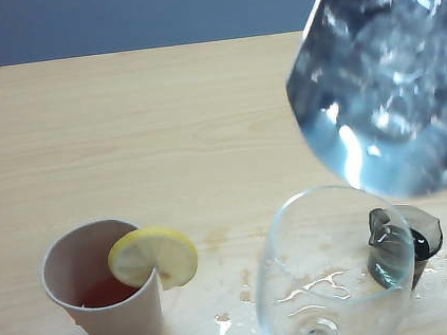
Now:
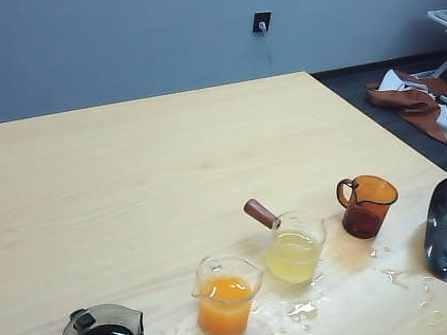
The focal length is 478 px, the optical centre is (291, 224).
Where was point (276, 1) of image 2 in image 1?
out of view
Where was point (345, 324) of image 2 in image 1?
out of view
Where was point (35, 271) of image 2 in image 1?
[326, 168]
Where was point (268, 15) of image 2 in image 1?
out of view
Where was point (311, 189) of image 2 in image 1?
out of view
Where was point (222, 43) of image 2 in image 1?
out of view
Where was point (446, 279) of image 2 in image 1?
out of view
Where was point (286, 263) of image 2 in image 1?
out of view
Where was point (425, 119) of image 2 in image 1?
out of view
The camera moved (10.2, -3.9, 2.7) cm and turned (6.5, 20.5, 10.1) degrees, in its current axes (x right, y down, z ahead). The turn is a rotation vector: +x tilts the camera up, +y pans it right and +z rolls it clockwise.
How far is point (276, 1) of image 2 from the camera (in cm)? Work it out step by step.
Match in image 1: out of view, so can't triangulate
Depth ≈ 227.0 cm
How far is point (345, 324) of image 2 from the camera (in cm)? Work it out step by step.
Match in image 1: out of view, so can't triangulate
Depth ≈ 50.5 cm
